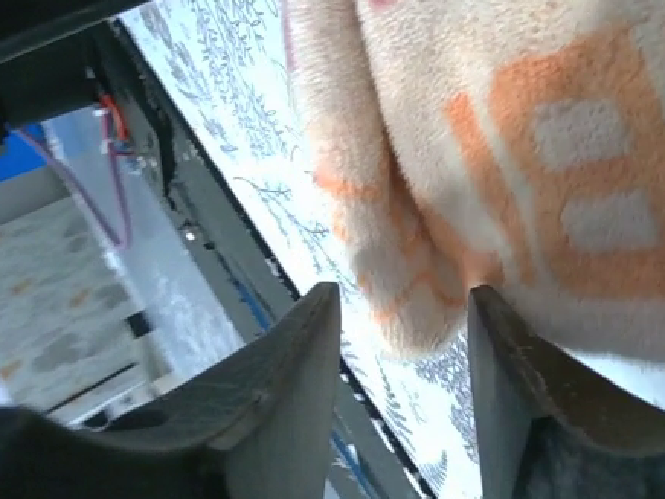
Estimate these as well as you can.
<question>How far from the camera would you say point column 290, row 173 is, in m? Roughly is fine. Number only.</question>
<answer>0.25</answer>
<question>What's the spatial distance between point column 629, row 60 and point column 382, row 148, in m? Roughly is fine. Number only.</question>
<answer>0.06</answer>
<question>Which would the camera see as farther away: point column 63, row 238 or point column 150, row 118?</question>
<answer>point column 63, row 238</answer>
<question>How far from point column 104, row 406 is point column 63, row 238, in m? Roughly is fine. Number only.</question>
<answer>0.56</answer>
